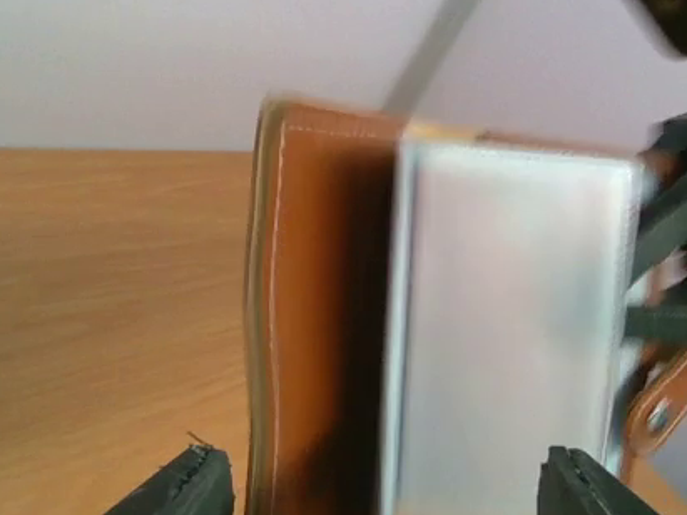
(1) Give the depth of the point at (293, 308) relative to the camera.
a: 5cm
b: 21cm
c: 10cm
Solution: c
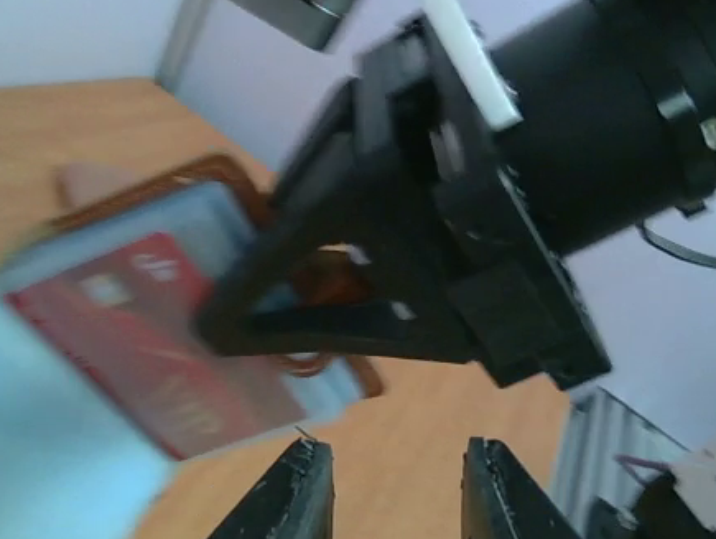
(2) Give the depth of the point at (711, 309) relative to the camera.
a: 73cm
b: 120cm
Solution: a
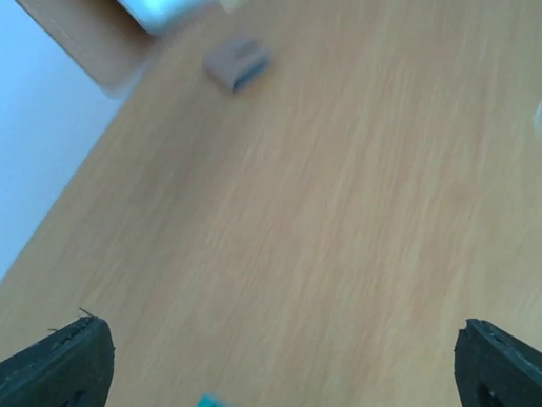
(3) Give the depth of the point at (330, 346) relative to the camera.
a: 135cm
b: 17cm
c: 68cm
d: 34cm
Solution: d
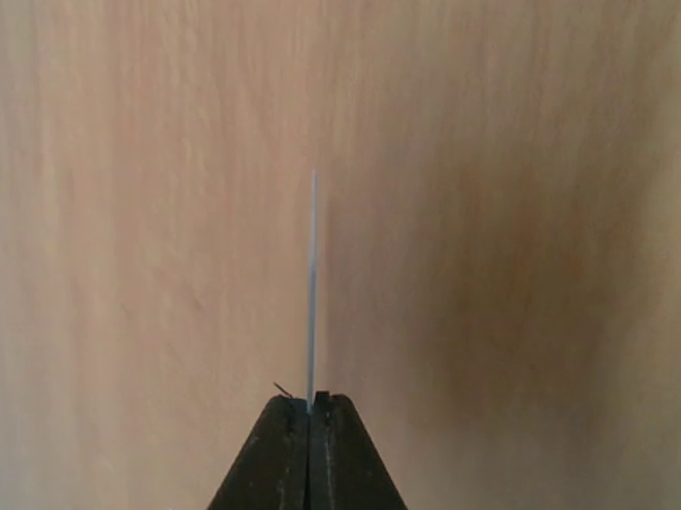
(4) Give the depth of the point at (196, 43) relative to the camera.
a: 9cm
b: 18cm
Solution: b
